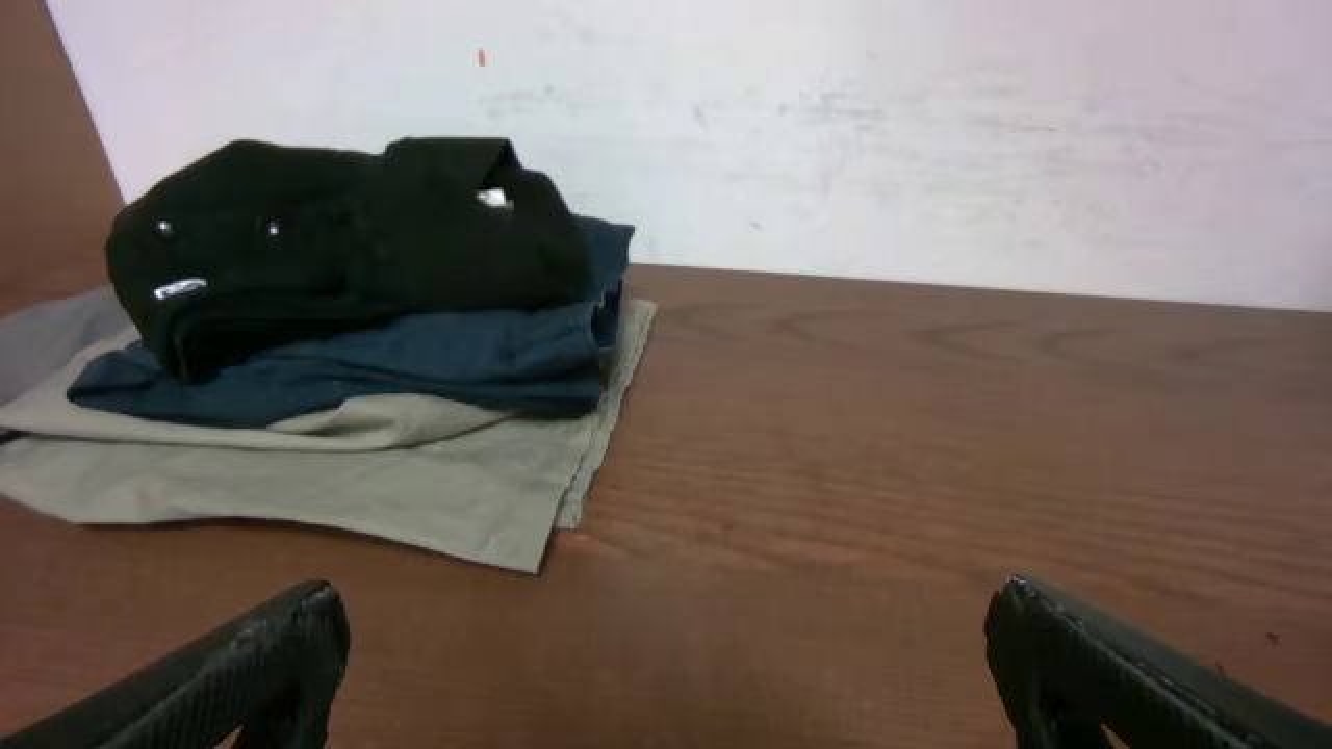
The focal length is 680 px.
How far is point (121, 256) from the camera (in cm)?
32.5
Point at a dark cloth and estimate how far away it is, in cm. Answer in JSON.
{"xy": [284, 246], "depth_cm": 34.5}
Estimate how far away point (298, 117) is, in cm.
56.6
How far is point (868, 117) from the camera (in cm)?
53.2
